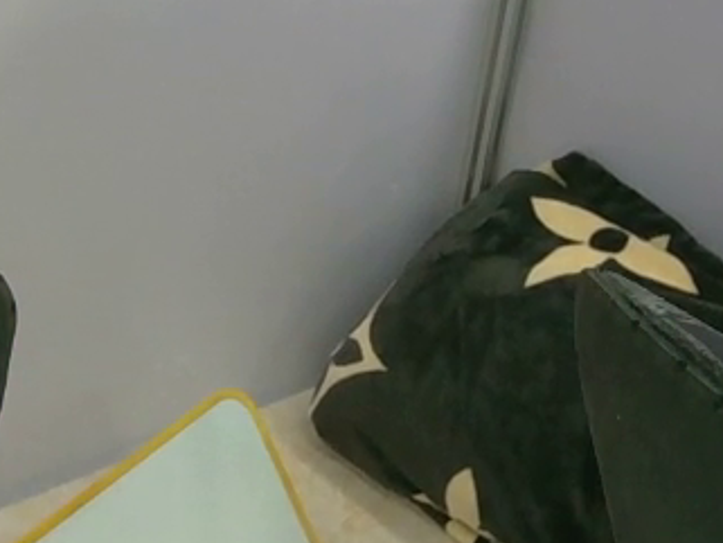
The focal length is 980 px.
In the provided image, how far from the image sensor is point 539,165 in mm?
1062

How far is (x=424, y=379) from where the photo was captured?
2.861 feet

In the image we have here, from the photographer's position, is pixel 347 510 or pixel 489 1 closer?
pixel 347 510

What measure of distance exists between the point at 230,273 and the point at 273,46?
22.5cm

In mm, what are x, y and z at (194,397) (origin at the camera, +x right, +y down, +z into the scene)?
(-169, 124, 981)

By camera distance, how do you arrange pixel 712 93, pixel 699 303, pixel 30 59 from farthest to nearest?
pixel 712 93
pixel 699 303
pixel 30 59

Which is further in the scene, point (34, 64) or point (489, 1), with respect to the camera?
point (489, 1)

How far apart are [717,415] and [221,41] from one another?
752 millimetres

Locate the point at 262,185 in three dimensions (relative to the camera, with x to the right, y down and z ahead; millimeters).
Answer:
(-95, -82, 913)

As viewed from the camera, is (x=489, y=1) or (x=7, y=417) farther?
(x=489, y=1)

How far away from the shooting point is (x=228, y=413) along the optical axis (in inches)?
24.81

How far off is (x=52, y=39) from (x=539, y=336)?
0.458 metres

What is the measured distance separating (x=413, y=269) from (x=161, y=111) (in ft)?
0.943

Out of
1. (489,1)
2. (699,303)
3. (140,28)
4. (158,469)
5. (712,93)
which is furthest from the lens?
(489,1)

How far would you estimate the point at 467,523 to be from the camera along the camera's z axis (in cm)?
88.0

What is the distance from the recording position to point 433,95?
1.017 m

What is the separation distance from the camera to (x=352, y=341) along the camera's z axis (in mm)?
932

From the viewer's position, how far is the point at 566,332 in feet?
2.702

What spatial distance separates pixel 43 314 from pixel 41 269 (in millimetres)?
45

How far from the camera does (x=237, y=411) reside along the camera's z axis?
2.085 feet

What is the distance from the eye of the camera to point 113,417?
0.921 metres

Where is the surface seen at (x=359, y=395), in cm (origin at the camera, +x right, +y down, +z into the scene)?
(-0.5, 11.2, 91.8)

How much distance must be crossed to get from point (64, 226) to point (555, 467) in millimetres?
438
